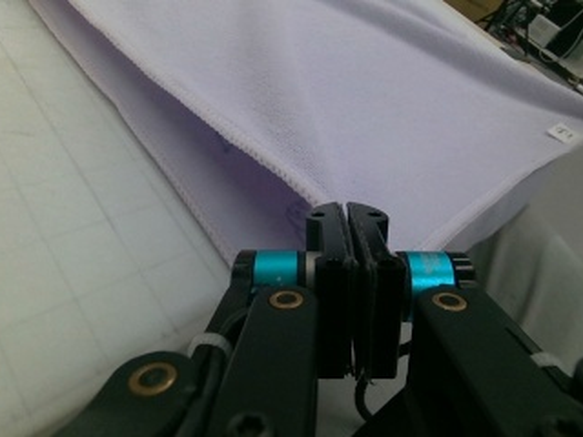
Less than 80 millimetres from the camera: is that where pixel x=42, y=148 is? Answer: No.
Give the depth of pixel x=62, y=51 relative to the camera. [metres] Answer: 0.189 metres.
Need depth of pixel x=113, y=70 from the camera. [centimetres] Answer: 19.0 centimetres.
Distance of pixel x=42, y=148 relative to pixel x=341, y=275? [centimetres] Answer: 13.1 centimetres.
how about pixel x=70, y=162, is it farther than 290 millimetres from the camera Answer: No.
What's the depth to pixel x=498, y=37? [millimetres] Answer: 2637 millimetres.
